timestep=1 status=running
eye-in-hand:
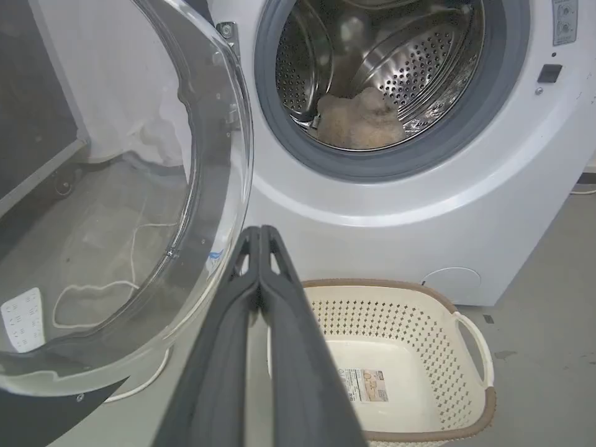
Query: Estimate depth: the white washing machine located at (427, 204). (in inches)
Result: 20.9 inches.
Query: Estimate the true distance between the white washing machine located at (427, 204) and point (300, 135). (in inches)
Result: 9.6 inches.
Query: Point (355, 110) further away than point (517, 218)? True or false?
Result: True.
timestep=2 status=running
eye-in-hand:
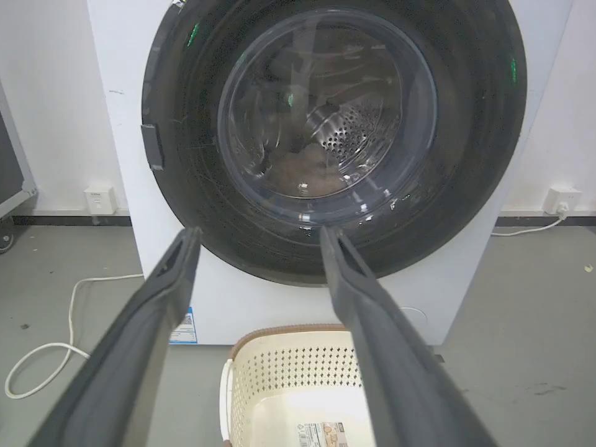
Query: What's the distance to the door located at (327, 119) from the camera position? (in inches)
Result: 18.5 inches.
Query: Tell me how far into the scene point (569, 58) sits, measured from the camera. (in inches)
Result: 36.4 inches.
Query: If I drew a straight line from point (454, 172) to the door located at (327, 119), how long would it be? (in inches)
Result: 7.8 inches.
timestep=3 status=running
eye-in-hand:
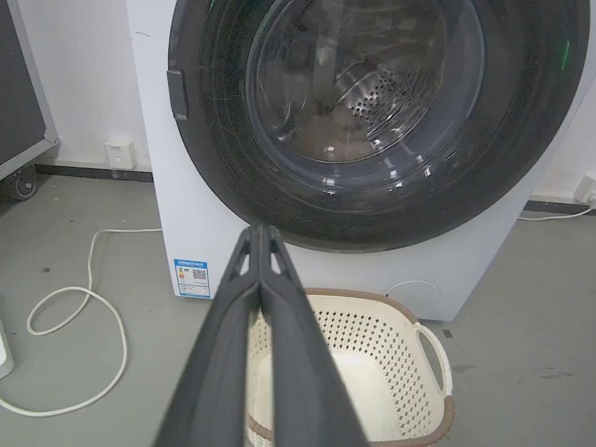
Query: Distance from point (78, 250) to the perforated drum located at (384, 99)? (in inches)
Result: 33.6 inches.
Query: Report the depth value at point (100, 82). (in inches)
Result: 35.7 inches.
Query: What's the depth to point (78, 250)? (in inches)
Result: 30.9 inches.
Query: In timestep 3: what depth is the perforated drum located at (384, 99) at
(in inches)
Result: 18.1 inches.
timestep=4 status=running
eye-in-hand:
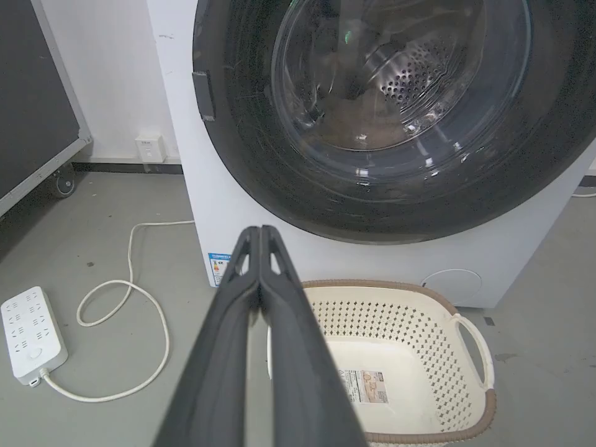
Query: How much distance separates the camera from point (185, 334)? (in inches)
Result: 24.9 inches.
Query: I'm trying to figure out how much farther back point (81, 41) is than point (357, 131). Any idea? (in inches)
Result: 14.8 inches.
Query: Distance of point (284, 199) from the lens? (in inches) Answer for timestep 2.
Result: 20.8 inches.
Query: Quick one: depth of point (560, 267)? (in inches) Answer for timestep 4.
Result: 31.8 inches.
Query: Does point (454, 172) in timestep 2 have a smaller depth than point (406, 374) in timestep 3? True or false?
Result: True.
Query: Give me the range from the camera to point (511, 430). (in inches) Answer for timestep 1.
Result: 20.6 inches.
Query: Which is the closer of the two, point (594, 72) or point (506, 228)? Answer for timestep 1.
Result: Point (594, 72).
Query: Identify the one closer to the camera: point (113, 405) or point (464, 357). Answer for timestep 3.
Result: Point (113, 405).
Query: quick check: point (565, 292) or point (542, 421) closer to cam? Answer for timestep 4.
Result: Point (542, 421).
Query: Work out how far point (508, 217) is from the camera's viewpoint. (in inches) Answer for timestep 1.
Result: 20.5 inches.
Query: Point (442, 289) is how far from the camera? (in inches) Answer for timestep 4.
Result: 25.3 inches.
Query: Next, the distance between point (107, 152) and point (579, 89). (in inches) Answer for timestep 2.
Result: 60.3 inches.
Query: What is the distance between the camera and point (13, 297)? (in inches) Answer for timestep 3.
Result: 25.2 inches.
